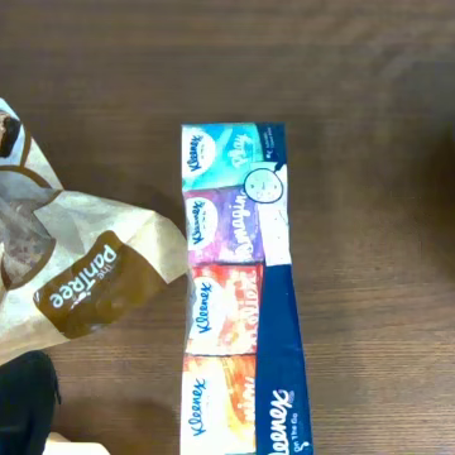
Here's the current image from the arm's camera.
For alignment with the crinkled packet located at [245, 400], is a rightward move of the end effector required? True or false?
false
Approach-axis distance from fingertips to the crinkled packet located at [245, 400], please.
about 0.092 m
